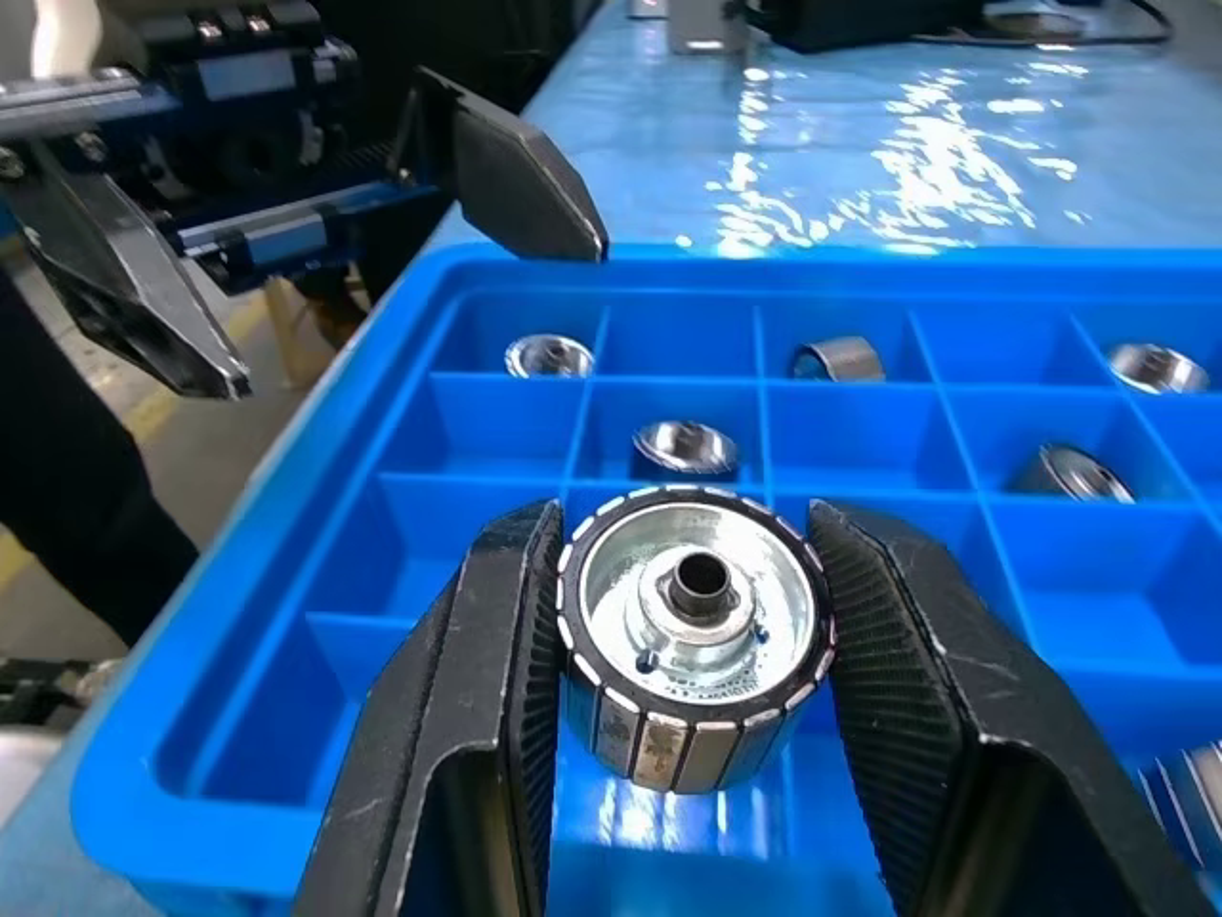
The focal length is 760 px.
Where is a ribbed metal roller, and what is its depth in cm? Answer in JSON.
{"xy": [697, 635], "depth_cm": 8.2}
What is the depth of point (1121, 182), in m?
0.43
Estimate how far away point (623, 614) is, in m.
0.09
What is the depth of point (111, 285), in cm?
12.5
